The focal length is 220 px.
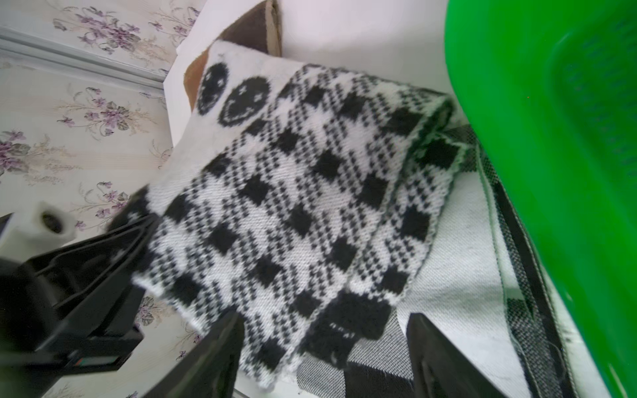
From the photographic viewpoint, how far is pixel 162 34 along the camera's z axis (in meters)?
0.506

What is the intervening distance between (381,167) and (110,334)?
9.17 inches

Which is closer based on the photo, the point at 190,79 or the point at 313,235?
the point at 313,235

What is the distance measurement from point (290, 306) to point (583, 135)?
20.7 centimetres

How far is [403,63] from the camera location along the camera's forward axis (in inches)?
7.74

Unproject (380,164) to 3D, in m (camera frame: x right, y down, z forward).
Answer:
(0.043, -0.022, 0.155)

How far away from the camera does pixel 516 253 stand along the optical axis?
0.153 meters

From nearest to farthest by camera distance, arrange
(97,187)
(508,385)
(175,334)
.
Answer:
(508,385)
(97,187)
(175,334)

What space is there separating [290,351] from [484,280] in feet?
0.468

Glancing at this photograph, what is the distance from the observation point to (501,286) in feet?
0.498

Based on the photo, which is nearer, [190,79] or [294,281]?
[294,281]

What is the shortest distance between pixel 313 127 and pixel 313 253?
3.59 inches

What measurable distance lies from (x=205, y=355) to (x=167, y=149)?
712 mm

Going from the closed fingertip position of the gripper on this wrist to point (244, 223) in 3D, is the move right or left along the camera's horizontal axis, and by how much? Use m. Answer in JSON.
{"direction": "left", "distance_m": 0.059}

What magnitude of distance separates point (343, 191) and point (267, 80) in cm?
12.8

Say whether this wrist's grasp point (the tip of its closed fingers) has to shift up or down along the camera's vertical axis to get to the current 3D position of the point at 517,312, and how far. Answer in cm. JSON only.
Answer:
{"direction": "down", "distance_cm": 2.2}

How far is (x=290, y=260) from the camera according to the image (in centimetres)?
16.3

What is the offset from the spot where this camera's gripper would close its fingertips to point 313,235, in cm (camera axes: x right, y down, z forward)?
(-0.5, -2.5, 6.7)

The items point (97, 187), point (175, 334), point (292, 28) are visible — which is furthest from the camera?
point (175, 334)

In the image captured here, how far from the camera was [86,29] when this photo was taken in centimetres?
46.4

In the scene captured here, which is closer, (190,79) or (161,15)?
(190,79)

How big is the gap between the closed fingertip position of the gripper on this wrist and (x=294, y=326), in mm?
70

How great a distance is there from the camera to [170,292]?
169mm

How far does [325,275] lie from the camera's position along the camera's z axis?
6.12 inches

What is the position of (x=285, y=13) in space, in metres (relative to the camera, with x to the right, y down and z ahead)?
(-0.043, -0.219, 0.283)

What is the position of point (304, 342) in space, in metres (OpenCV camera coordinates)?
(-0.011, 0.093, 0.154)

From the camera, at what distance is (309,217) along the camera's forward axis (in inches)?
6.52
